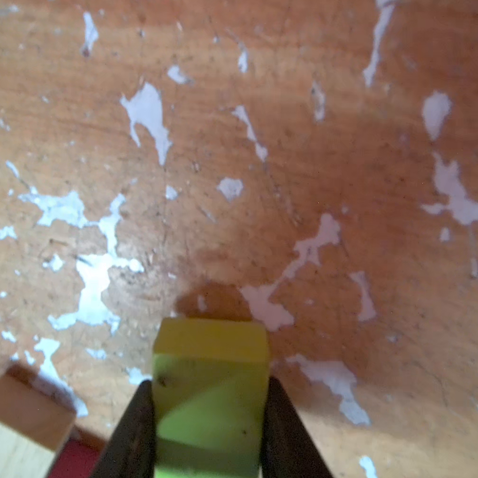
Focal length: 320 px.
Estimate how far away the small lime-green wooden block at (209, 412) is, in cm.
8.3
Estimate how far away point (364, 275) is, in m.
0.088
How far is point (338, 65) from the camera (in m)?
0.076
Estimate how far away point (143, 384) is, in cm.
9.0
